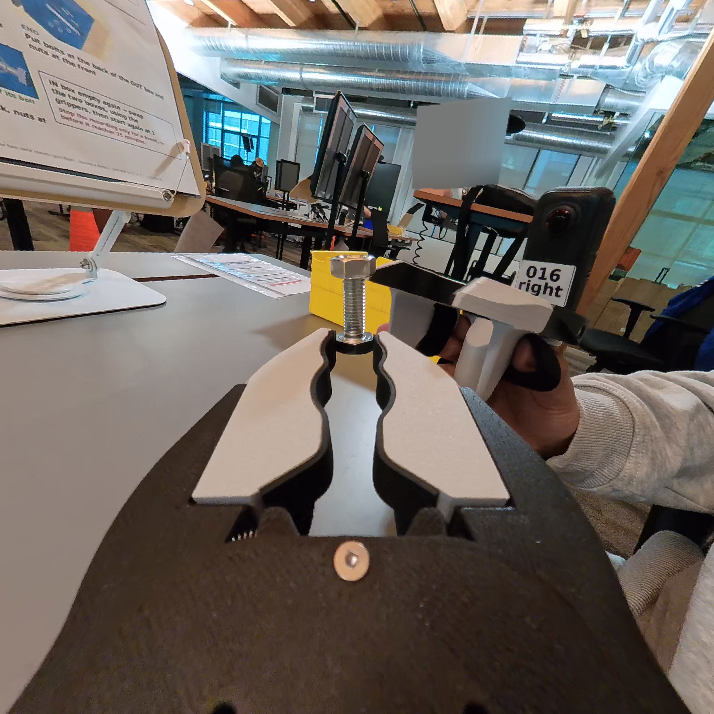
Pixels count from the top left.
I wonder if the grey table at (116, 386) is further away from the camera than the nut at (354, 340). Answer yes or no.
Yes.

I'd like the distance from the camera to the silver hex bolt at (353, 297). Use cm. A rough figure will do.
13 centimetres.

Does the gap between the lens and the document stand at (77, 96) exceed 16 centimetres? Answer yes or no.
Yes.

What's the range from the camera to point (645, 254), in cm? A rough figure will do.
468 centimetres.

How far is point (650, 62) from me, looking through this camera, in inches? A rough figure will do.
106 inches.

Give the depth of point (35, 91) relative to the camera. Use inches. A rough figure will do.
10 inches.

